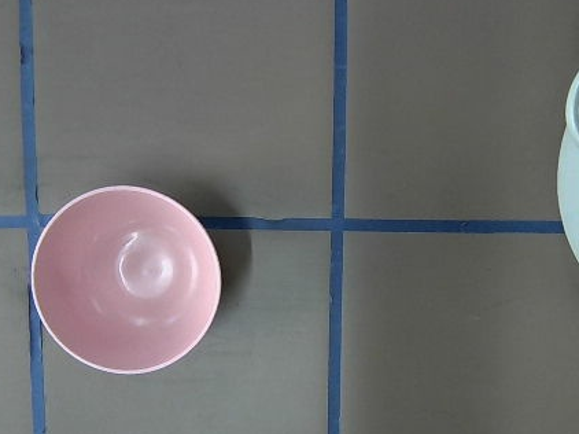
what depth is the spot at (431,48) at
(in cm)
Roughly 48.3cm

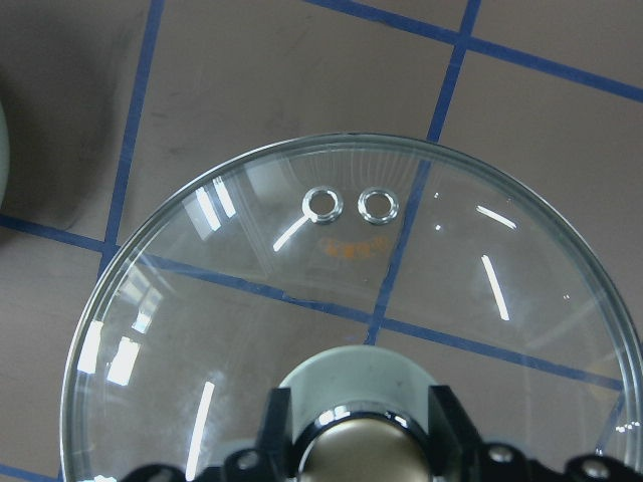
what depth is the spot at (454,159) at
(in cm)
Roughly 19.5cm

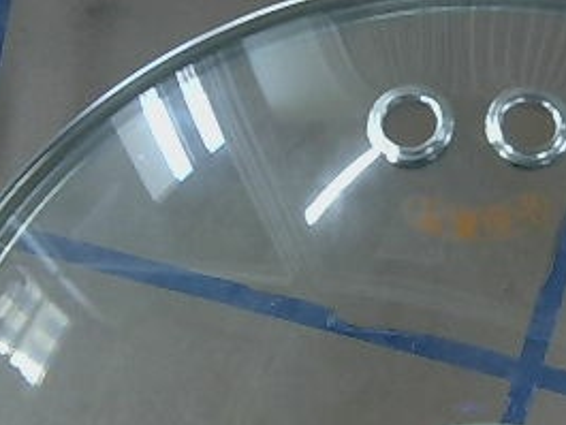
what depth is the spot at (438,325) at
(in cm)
Roughly 36.4cm

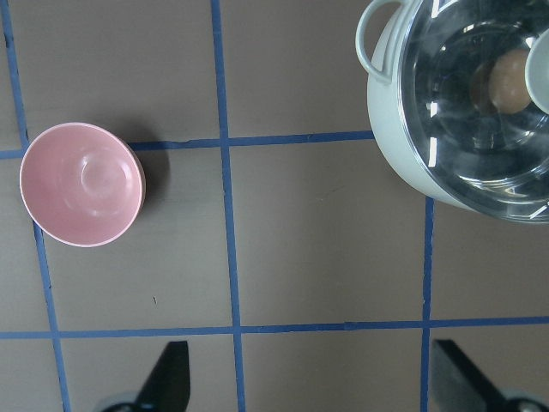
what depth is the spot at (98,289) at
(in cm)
Roughly 50.6cm

